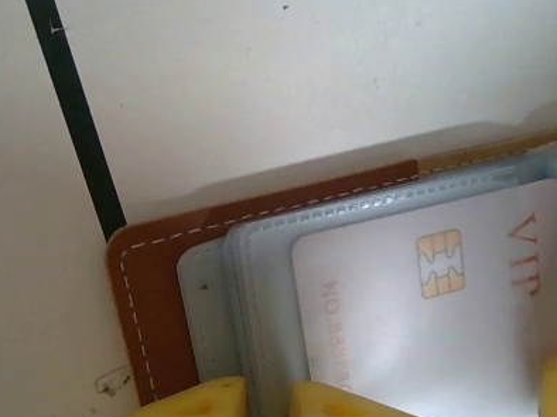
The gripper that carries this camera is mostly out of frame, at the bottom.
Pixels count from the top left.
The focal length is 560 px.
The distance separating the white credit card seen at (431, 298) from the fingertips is 0.034 metres.
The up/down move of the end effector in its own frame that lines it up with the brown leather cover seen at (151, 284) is 0.020 metres up.
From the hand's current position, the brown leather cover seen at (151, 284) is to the left.
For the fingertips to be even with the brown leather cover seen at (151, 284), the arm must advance 0.006 metres.
